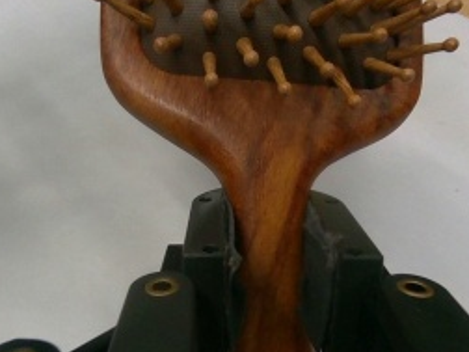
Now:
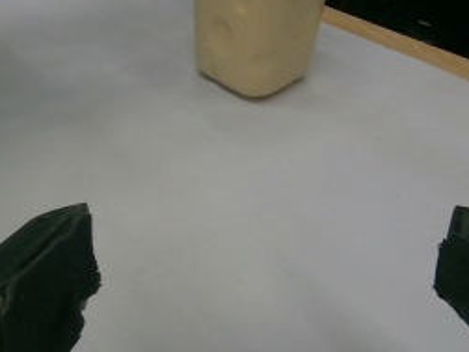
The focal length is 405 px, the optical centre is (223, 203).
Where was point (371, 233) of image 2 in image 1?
[427, 237]
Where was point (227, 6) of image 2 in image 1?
out of view
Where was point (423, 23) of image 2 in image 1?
out of view
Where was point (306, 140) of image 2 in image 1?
hidden
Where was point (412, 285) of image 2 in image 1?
out of view
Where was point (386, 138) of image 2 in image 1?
[446, 122]
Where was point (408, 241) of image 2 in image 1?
out of view
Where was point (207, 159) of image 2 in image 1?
hidden
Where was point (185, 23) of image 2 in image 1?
out of view
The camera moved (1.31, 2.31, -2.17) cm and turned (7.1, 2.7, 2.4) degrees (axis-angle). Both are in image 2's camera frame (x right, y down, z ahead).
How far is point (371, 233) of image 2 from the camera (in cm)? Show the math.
Same point in image 1: (427, 237)
Lens distortion: small
Without the rotation = (427, 237) rotated by (-7.1, -2.7, -2.4) degrees = (409, 279)
Shift in y = 279 - 233 = 46 px
Pixels from centre = 279 - 203 = 76 px
Depth = (focal length × move down - pixels from centre × move ahead) / shift = (405 × 2.31 - 76 × (-2.17)) / 46 = (935.55 - (-164.92)) / 46 = 1100.47 / 46 = 23.9 cm
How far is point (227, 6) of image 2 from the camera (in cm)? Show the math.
Same point in image 1: out of view, so can't triangulate
Depth ≈ 29.1 cm
